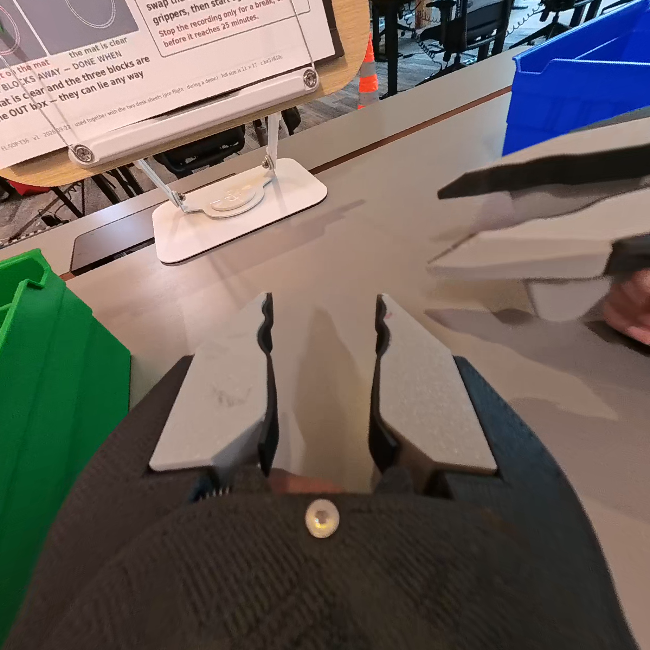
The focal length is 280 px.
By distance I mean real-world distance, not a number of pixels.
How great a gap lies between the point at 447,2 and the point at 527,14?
203.8 cm

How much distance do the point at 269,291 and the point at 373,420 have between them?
216mm

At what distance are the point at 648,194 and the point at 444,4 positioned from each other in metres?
3.126

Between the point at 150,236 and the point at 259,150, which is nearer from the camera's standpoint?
the point at 150,236

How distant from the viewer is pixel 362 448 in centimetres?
17.2

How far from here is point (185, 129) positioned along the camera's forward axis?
0.225 meters

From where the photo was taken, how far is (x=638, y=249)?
0.311 ft

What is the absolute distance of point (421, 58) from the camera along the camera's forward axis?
136.57 inches

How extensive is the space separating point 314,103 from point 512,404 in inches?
153.74

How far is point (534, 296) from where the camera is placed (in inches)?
5.32

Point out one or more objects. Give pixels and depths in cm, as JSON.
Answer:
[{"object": "grey table", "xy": [353, 246], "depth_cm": 29.0}, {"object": "blue bin", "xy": [590, 74], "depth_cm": 21.4}, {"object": "green bin", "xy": [43, 385], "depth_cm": 14.5}, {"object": "white stand", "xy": [240, 209], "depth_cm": 36.3}, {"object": "printed instruction sheet", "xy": [171, 38], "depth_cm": 20.9}]

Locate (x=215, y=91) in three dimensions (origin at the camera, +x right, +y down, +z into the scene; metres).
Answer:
(-0.090, -0.192, 0.229)

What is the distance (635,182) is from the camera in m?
0.135

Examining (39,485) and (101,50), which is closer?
(39,485)

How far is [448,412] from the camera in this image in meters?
0.074

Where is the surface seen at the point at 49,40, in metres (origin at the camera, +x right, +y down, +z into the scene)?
(-0.188, -0.194, 0.190)

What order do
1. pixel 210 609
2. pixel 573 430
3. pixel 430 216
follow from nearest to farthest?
pixel 210 609
pixel 573 430
pixel 430 216

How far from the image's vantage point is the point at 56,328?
0.169 m
